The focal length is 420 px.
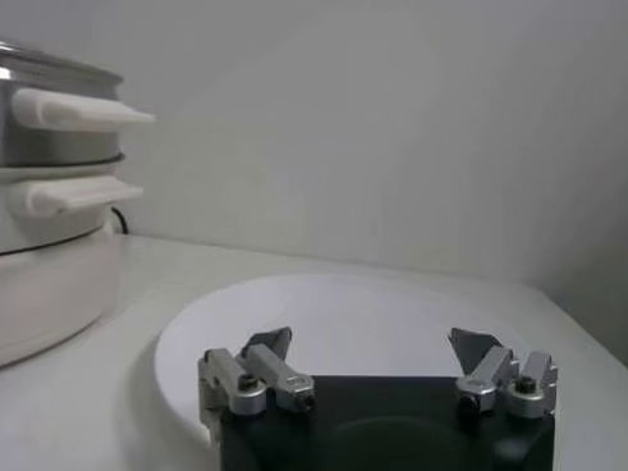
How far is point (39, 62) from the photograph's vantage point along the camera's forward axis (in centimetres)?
29.1

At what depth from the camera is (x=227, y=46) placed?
1.970ft

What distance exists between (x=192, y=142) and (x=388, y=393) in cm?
55.7

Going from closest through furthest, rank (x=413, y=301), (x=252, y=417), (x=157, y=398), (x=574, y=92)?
1. (x=252, y=417)
2. (x=157, y=398)
3. (x=413, y=301)
4. (x=574, y=92)

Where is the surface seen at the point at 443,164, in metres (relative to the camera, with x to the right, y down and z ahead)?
(0.189, -0.104, 0.596)

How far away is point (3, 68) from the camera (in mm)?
275

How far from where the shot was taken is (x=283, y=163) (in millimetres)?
623

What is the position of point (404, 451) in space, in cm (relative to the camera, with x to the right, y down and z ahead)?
(2.7, 6.4, 12.2)

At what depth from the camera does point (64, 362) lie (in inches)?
13.35

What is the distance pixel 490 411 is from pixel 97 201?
0.962 ft

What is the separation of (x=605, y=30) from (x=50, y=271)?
27.08 inches

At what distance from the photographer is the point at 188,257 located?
60.5 cm

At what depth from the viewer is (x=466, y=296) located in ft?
1.84

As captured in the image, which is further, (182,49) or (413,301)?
(182,49)

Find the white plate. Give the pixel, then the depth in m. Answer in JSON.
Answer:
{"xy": [324, 309], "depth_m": 0.447}

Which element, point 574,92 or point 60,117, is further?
point 574,92

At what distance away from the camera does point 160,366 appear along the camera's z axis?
293mm

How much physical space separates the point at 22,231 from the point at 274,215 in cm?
36.8
